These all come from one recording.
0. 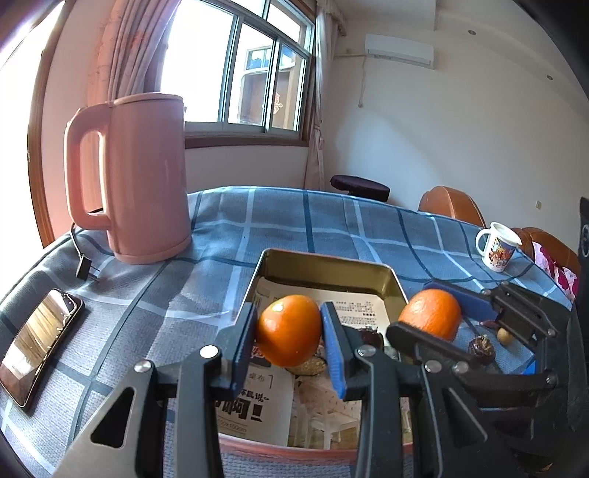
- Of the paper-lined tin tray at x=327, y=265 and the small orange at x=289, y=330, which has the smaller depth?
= small orange
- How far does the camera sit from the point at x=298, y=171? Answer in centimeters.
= 222.2
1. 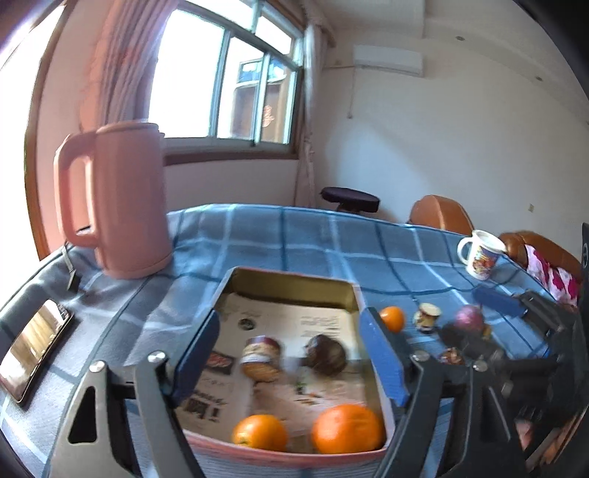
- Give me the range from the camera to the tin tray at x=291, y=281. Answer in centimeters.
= 26.6
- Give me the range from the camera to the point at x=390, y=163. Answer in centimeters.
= 215.1
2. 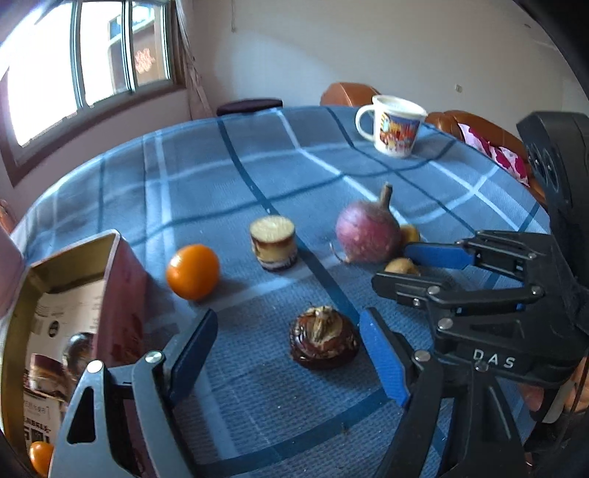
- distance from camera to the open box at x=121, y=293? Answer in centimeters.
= 11.3
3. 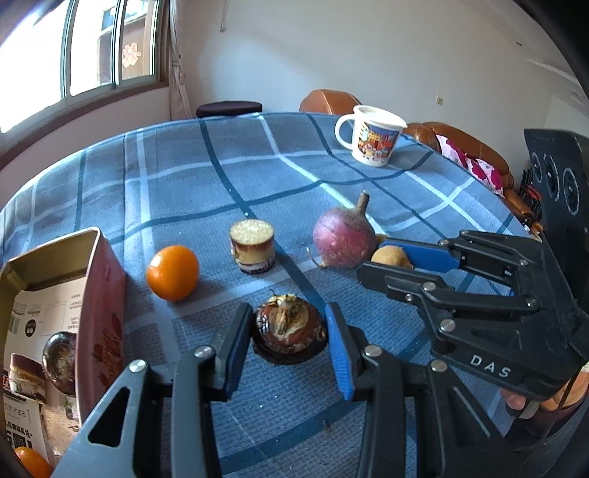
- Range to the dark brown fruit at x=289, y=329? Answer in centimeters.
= 10.1
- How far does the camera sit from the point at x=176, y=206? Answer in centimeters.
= 21.6
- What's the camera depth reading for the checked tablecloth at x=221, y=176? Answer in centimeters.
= 27.0
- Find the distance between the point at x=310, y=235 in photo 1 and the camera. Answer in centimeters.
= 42.3
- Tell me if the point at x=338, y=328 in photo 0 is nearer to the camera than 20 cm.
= Yes.
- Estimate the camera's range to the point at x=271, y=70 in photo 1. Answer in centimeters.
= 155.1
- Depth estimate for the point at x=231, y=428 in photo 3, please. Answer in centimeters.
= 8.8
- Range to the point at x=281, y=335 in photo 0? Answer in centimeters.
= 9.7
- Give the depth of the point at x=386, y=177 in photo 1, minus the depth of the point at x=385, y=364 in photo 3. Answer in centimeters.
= 216.3
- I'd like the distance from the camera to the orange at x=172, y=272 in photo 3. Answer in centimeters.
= 12.9
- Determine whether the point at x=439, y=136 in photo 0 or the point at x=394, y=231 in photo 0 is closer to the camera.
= point at x=394, y=231 in photo 0
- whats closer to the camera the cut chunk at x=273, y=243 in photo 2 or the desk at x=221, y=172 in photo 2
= cut chunk
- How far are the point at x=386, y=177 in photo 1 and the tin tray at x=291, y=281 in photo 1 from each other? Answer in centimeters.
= 240.6
